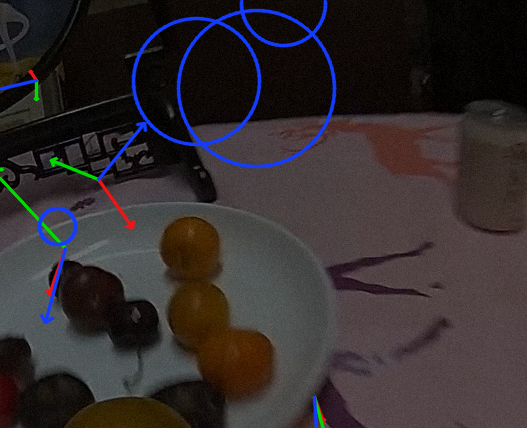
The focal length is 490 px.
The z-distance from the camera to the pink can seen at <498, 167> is 0.341 metres.
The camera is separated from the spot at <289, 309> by 0.280 metres.
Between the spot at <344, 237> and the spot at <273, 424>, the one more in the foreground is the spot at <273, 424>.
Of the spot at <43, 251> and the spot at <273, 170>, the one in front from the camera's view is the spot at <43, 251>.
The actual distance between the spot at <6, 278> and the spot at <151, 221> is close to 0.117 metres.
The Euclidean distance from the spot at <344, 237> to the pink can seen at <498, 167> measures 0.135 metres.
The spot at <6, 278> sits 0.319 metres from the camera.
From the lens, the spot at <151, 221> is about 0.365 metres away.
